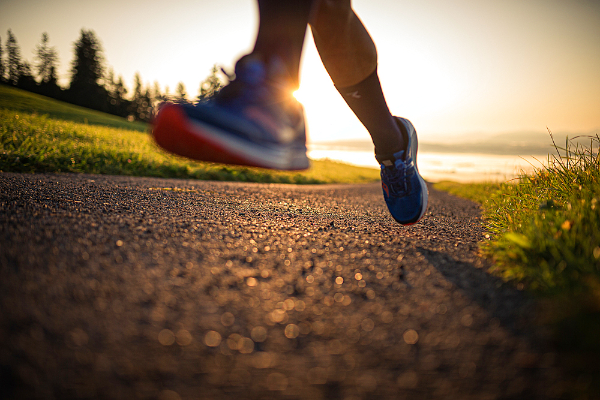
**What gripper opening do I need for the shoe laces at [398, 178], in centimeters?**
6.9 centimeters

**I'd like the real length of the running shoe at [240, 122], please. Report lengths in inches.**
10.5 inches

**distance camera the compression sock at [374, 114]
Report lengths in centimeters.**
78.4 centimeters

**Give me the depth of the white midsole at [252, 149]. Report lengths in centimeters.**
60.5 centimeters

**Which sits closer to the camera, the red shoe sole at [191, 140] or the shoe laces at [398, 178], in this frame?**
the red shoe sole

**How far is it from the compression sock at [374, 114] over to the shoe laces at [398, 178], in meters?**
0.171 meters

